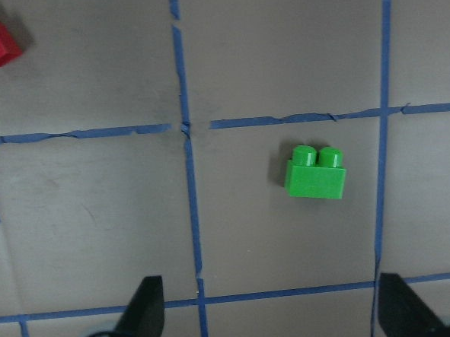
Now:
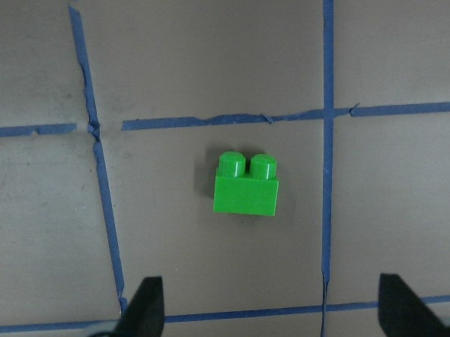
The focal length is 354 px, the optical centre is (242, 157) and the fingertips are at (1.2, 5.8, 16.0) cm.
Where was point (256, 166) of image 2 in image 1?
[325, 156]
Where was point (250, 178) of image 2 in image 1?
[321, 166]
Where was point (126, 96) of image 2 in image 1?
[214, 100]
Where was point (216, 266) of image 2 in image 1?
[284, 247]
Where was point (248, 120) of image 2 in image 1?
[316, 118]
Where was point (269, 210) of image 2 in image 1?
[336, 194]
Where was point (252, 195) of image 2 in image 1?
[323, 181]
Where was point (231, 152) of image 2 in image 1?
[302, 145]
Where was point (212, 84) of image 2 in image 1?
[288, 89]
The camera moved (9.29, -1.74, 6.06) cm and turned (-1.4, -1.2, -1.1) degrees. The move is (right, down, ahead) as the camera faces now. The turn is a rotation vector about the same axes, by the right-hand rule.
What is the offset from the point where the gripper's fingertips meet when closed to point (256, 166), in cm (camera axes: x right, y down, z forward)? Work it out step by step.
In image 1: (325, 156)
Lens distortion: small
Without the rotation = (325, 156) rotated by (1.4, 1.2, 1.1) degrees = (333, 149)
Parallax in x = 333 - 256 = 77 px
Pixels from centre = 333 - 242 = 91 px
Depth = (focal length * move right - pixels from centre * move ahead) / parallax = (354 * 9.29 - 91 * 6.06) / 77 = (3288.66 - 551.46) / 77 = 2737.2 / 77 = 35.5 cm
Right of the camera = (x - centre x) * depth / focal length = (256 - 242) * 35.5 / 354 = 1.4 cm
Down from the camera = (y - centre y) * depth / focal length = (166 - 157) * 35.5 / 354 = 0.9 cm
Offset = (right, down, depth) - fingertips = (1.4, 0.9, 35.5) - (1.2, 5.8, 16.0) = (0.2, -4.9, 19.5) cm
Would closing now pinch that exact spot? no
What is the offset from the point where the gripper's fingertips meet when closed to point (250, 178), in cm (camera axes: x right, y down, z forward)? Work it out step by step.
In image 1: (321, 166)
Lens distortion: small
Without the rotation = (321, 166) rotated by (1.4, 1.2, 1.1) degrees = (329, 159)
Parallax in x = 329 - 250 = 79 px
Pixels from centre = 329 - 242 = 87 px
Depth = (focal length * move right - pixels from centre * move ahead) / parallax = (354 * 9.29 - 87 * 6.06) / 79 = (3288.66 - 527.22) / 79 = 2761.44 / 79 = 35.0 cm
Right of the camera = (x - centre x) * depth / focal length = (250 - 242) * 35.0 / 354 = 0.8 cm
Down from the camera = (y - centre y) * depth / focal length = (178 - 157) * 35.0 / 354 = 2.1 cm
Offset = (right, down, depth) - fingertips = (0.8, 2.1, 35.0) - (1.2, 5.8, 16.0) = (-0.4, -3.7, 19.0) cm
Would closing now pinch that exact spot? no
